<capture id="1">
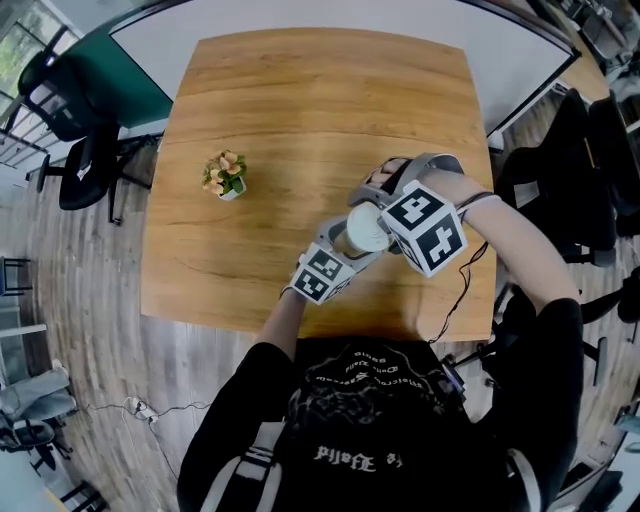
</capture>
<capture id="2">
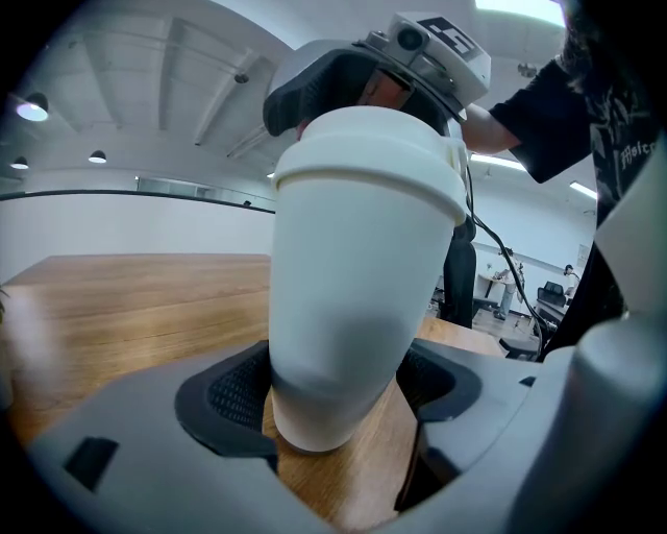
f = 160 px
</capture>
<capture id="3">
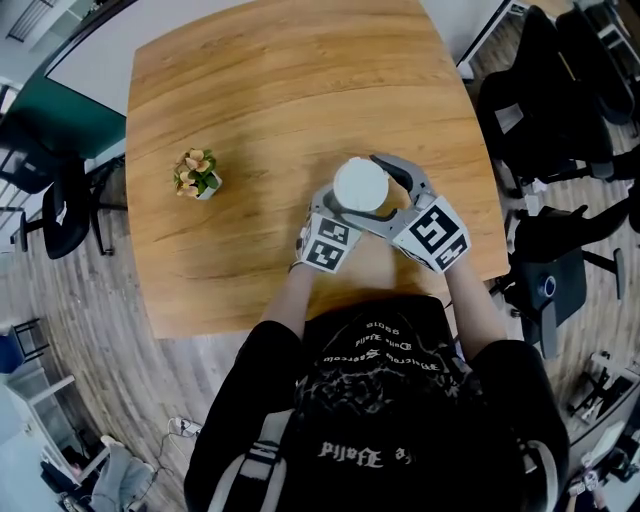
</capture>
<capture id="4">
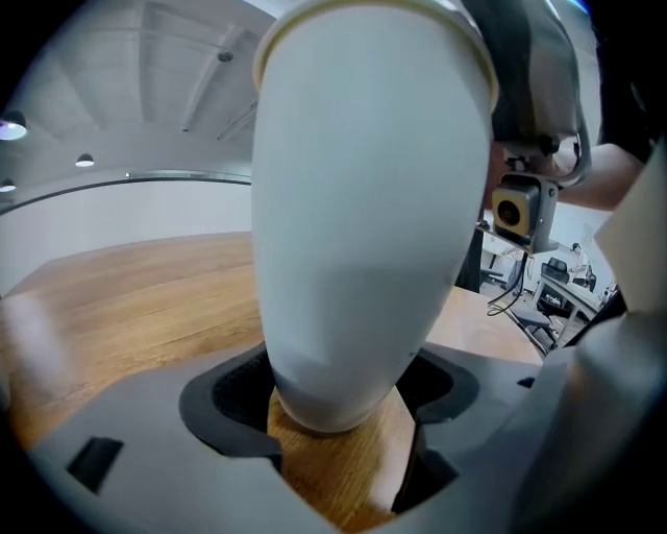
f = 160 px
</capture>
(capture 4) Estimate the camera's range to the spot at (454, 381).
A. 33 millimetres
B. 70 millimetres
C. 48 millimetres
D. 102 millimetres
B. 70 millimetres
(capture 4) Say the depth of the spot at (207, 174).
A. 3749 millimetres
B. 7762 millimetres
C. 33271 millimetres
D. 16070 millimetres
A. 3749 millimetres
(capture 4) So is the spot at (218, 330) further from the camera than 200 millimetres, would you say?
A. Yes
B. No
B. No
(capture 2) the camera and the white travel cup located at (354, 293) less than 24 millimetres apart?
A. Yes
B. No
B. No
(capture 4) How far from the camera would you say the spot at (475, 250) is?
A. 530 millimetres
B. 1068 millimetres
A. 530 millimetres
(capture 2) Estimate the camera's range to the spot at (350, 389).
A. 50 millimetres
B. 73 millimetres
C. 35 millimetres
B. 73 millimetres
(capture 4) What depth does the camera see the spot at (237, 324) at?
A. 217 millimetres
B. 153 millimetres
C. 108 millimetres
B. 153 millimetres
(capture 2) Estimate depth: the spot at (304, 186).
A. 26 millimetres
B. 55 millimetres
B. 55 millimetres
